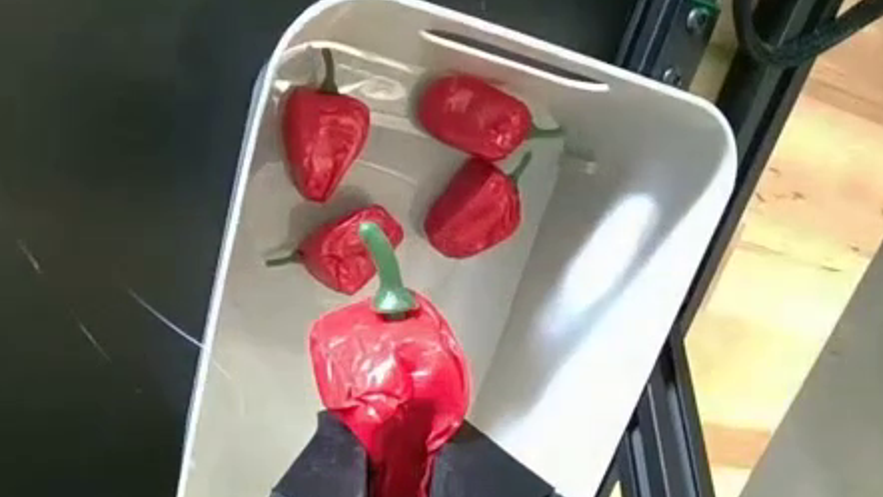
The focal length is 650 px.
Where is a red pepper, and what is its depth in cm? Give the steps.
Location: (390, 376)
Edge pixels: (322, 402), (461, 352)
Size in pixels = sqrt((461 - 322)^2 + (402 - 352)^2) = 148 px
Physical size ≈ 2.2 cm
Depth = focal length * physical size / size in pixels = 650 * 2.2 / 148 = 9.7 cm
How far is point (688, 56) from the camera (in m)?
0.238
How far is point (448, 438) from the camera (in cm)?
9.2
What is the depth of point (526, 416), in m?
0.256
